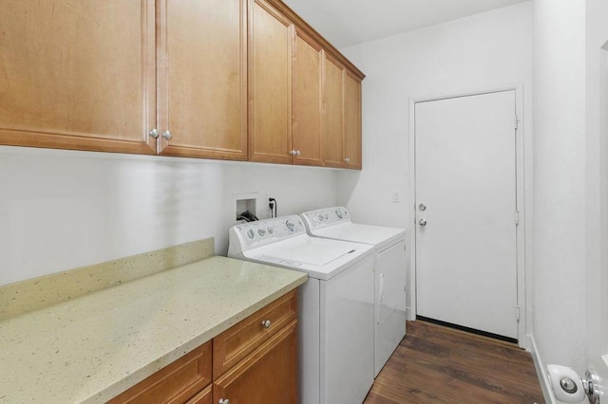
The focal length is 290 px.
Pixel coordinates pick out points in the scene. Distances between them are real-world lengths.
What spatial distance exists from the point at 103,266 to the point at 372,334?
150 centimetres

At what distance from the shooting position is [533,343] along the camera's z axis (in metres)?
2.13

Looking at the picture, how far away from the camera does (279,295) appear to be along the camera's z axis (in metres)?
1.15

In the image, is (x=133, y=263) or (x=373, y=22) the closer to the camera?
(x=133, y=263)

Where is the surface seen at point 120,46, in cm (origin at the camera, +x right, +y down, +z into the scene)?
(-60, -51, 96)

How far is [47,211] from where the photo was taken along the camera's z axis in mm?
1068

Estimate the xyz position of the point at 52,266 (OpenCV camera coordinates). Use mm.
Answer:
(-927, 237, 1079)

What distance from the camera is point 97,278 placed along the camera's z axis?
119 cm

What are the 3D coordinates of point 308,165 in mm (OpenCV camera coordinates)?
(29, -247, 1978)

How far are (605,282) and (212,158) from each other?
127 cm

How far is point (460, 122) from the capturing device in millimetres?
2469

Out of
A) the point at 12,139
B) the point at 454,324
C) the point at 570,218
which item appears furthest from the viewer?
the point at 454,324

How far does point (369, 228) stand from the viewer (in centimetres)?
251

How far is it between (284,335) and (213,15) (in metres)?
1.41

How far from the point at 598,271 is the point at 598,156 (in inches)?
9.6

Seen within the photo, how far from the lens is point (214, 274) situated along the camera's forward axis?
135cm

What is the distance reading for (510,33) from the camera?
225 centimetres

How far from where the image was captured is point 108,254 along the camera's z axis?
1.24 metres

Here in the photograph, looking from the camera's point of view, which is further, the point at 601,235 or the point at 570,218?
the point at 570,218

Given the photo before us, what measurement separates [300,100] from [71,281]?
1.50 m

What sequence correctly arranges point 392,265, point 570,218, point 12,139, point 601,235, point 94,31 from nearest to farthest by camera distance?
point 601,235
point 12,139
point 94,31
point 570,218
point 392,265

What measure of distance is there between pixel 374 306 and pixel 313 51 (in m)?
1.74

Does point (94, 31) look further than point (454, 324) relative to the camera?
No
